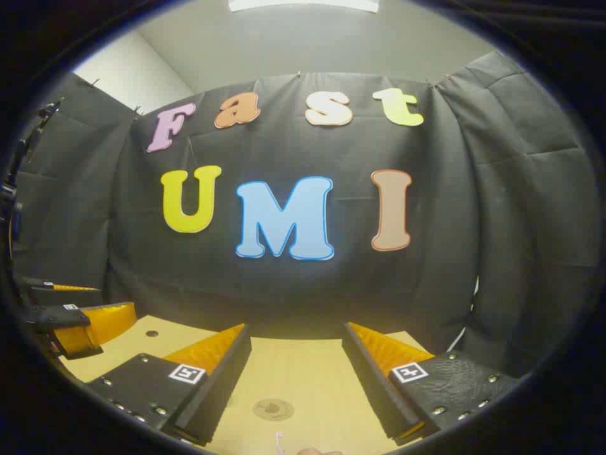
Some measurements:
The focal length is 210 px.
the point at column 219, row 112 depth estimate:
77.1 cm
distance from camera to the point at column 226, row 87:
77.5 cm
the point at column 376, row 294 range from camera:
67.5 cm
